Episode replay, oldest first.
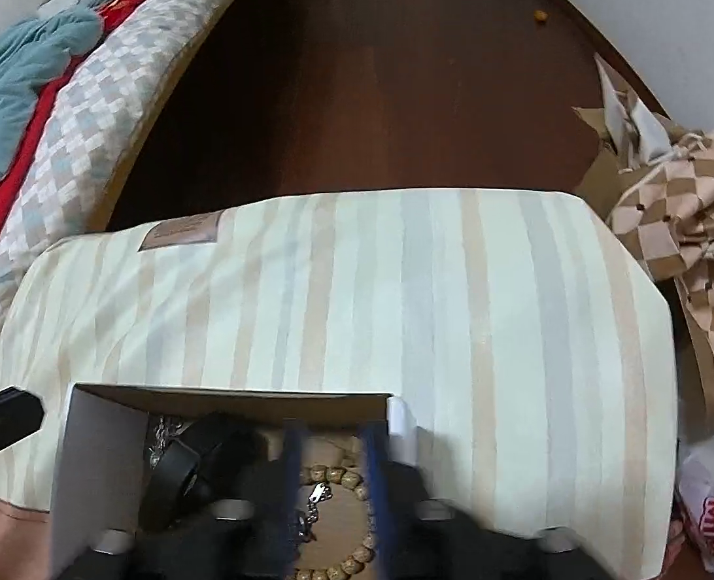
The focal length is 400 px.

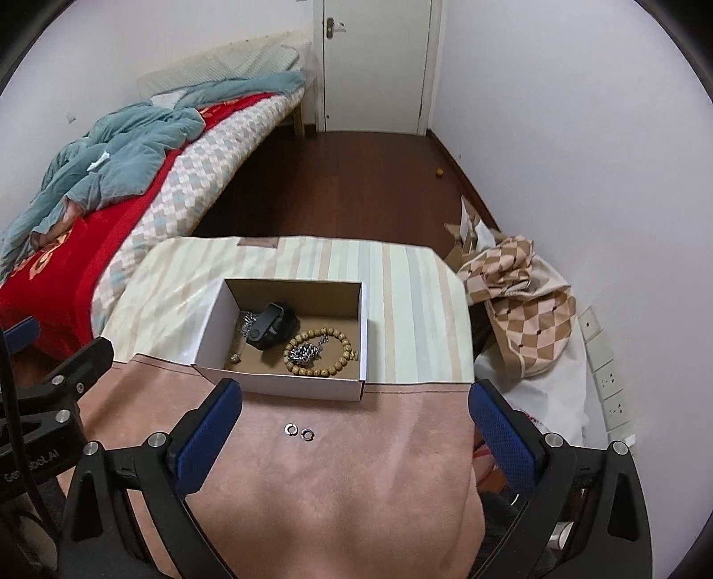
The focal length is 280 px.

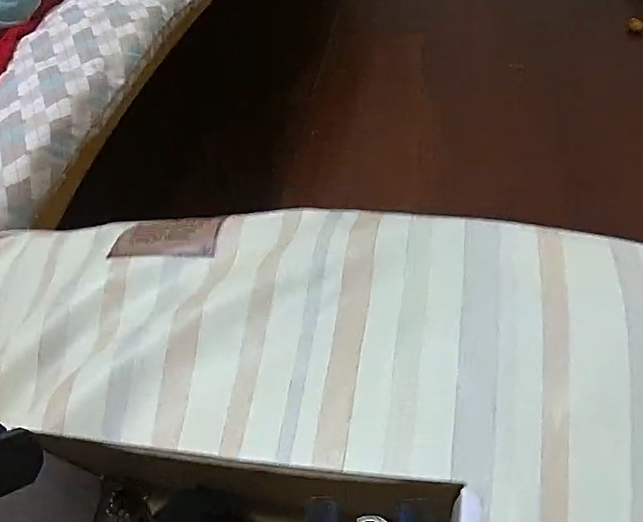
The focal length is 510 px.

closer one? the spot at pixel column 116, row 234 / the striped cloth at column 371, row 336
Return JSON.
{"result": "striped cloth at column 371, row 336"}
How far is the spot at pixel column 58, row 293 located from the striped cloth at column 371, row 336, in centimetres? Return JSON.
{"result_cm": 20.5}
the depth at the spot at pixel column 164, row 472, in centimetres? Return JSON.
{"result_cm": 17.0}
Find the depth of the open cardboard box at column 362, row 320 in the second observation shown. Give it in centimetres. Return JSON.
{"result_cm": 28.0}
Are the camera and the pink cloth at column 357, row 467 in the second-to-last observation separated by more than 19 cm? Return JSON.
{"result": true}
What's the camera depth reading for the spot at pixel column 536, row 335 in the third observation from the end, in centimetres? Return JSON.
{"result_cm": 20.1}
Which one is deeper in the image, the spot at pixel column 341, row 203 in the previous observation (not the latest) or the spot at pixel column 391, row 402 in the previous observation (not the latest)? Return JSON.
{"result": "spot at pixel column 341, row 203 in the previous observation (not the latest)"}
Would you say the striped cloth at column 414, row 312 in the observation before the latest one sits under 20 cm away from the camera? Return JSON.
{"result": false}
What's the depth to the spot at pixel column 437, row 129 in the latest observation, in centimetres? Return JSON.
{"result_cm": 100.9}
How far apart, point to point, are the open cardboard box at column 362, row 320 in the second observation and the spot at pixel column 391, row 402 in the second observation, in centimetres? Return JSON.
{"result_cm": 10.3}
